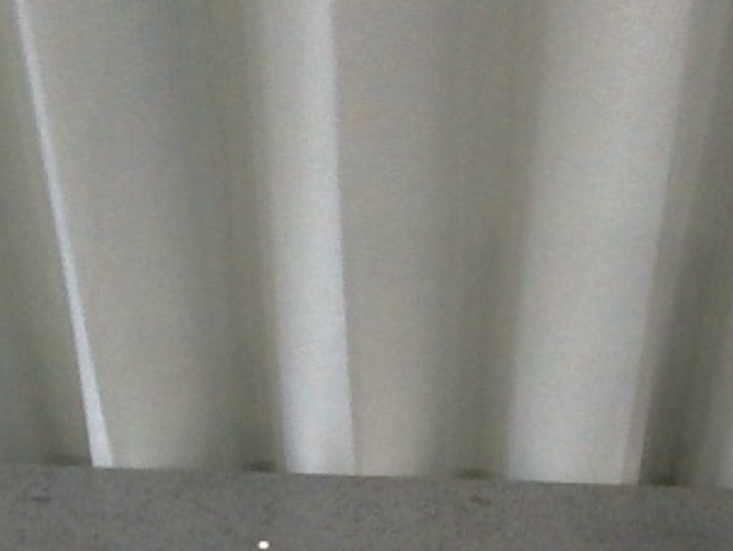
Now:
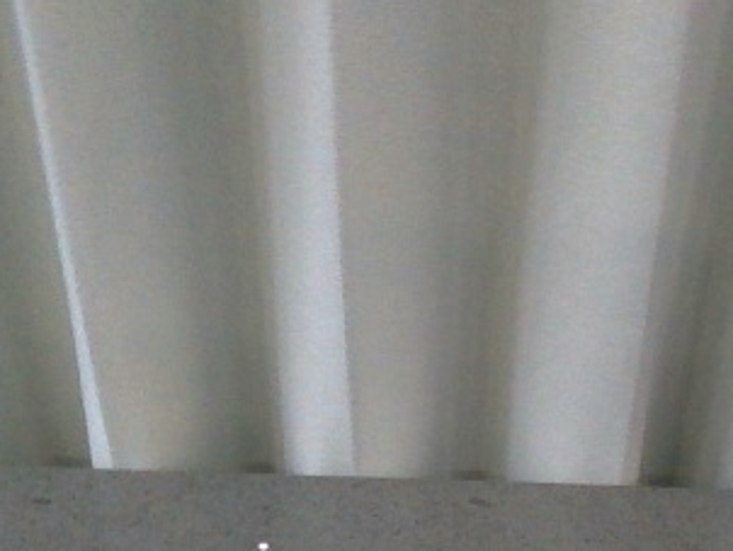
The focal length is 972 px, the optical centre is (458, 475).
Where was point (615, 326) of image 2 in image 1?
[616, 325]
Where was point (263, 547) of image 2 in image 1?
[263, 545]
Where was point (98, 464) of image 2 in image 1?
[98, 462]
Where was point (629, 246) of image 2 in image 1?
[631, 245]
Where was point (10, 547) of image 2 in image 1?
[10, 545]
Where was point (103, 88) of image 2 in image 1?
[104, 86]
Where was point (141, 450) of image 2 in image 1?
[142, 448]
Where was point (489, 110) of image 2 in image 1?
[490, 108]
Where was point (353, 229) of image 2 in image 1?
[354, 227]
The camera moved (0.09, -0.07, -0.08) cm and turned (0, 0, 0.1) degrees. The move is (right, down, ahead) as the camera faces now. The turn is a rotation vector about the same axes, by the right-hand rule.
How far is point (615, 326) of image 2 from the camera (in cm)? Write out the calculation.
Same point in image 1: (616, 325)
Lens distortion: small
Corrected for the turn = (616, 325) rotated by (0, 0, -0.1) degrees = (616, 325)
Disparity in x = 616 - 615 = 1 px, too small to triangulate
Estimated depth: about 59.3 cm
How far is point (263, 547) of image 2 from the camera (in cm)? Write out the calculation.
Same point in image 1: (263, 545)
Lens distortion: small
Corrected for the turn = (263, 545) rotated by (0, 0, -0.1) degrees = (263, 545)
Disparity in y = 545 - 547 = -2 px, too small to triangulate
Estimated depth: about 58.5 cm
